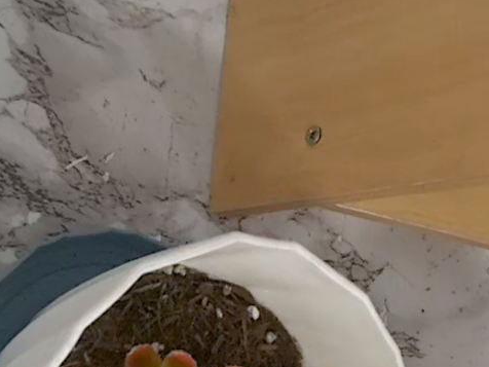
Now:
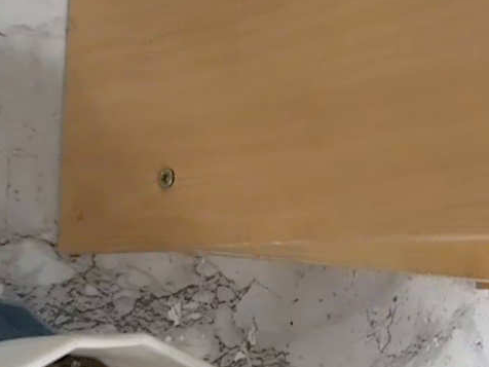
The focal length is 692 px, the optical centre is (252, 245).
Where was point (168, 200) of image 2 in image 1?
[314, 156]
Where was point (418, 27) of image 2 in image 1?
out of view
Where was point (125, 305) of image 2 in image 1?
hidden
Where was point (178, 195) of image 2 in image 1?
[323, 150]
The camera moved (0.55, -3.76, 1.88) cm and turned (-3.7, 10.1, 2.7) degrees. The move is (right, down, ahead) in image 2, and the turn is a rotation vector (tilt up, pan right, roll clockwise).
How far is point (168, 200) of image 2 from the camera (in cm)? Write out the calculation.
Same point in image 1: (314, 156)
Lens distortion: small, but non-square pixels can throw off triangulation
Depth ≈ 26.7 cm
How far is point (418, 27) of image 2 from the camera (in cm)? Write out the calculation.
Same point in image 1: out of view, so can't triangulate
Depth ≈ 20.3 cm
